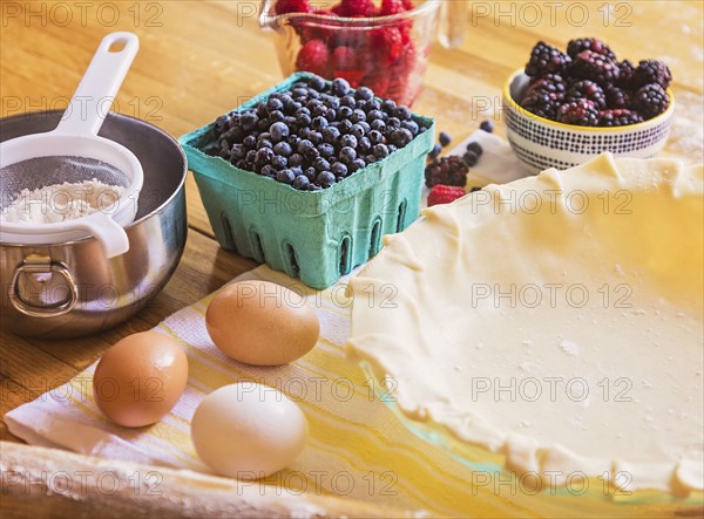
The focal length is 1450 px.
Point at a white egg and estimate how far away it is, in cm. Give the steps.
Location: (248, 430)
Edges: (191, 430), (308, 431)
Apparent span = √((308 − 191)² + (431 − 430)²) = 117 px
Actual span ≈ 5.5 cm
Depth = focal length × actual span / apparent span = 1450 × 5.5 / 117 = 68.2 cm
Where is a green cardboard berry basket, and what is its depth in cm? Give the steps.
Location: (308, 216)
Edges: (204, 204), (418, 209)
Apparent span = √((418 − 204)² + (209 − 204)²) = 214 px
Actual span ≈ 12.2 cm
Depth = focal length × actual span / apparent span = 1450 × 12.2 / 214 = 82.7 cm
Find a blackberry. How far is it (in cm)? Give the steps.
Location: (594, 68)
Edges: (572, 63), (620, 72)
Apparent span = √((620 − 572)² + (72 − 63)²) = 49 px
Actual span ≈ 3.0 cm
Depth = focal length × actual span / apparent span = 1450 × 3.0 / 49 = 88.8 cm
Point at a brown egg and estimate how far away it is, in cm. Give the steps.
Location: (262, 323)
Edges: (205, 314), (319, 333)
Apparent span = √((319 − 205)² + (333 − 314)²) = 116 px
Actual span ≈ 6.0 cm
Depth = focal length × actual span / apparent span = 1450 × 6.0 / 116 = 75.0 cm
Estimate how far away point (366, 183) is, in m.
0.81
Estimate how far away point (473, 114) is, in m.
1.00
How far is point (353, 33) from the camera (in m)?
0.93
